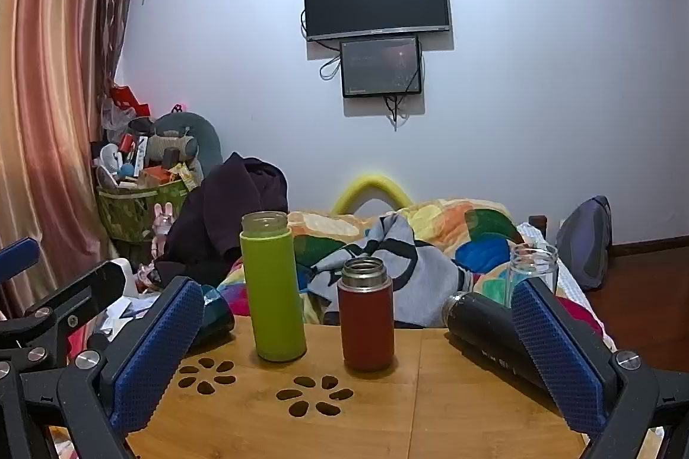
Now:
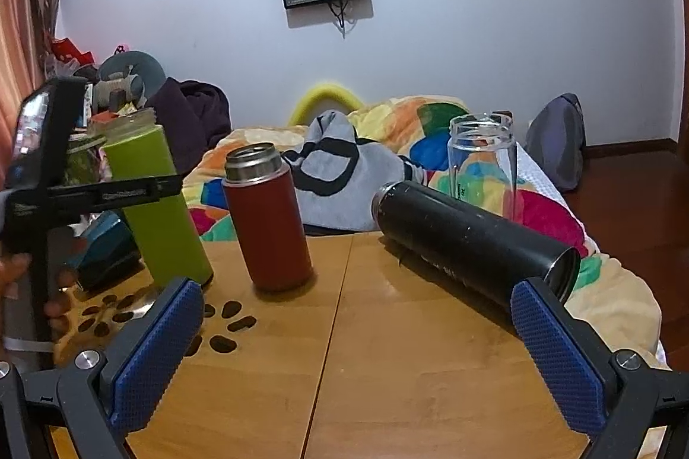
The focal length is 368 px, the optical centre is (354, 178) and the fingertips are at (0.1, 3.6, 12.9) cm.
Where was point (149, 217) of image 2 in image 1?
[268, 304]
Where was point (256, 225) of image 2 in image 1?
[358, 321]
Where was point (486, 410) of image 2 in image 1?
[529, 454]
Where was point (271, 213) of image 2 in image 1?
[373, 314]
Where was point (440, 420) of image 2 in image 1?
out of view
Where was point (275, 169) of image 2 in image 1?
[382, 282]
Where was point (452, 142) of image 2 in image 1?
[510, 265]
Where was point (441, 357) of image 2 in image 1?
[496, 421]
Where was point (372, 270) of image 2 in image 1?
[441, 358]
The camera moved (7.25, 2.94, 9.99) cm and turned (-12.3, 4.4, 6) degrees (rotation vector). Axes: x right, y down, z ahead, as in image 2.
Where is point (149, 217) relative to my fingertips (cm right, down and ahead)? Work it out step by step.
In image 1: (268, 304)
Lens distortion: too large to triangulate
Estimated depth ≈ 29.4 cm
Right of the camera ≈ -18.5 cm
Down from the camera ≈ 3.5 cm
From the fingertips = (right, down, depth) − fingertips = (-18.5, 3.5, 29.4) − (0.1, 3.6, 12.9) = (-18.6, -0.1, 16.5) cm
If I closed now, would that point be between the fingertips? no
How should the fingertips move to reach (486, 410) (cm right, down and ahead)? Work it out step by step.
In image 1: (529, 454)
Lens distortion: too large to triangulate
Estimated depth ≈ 17.6 cm
Right of the camera ≈ 7.8 cm
Down from the camera ≈ 13.7 cm
From the fingertips = (right, down, depth) − fingertips = (7.8, 13.7, 17.6) − (0.1, 3.6, 12.9) = (7.7, 10.1, 4.7) cm
If I closed now, would that point be between the fingertips? no
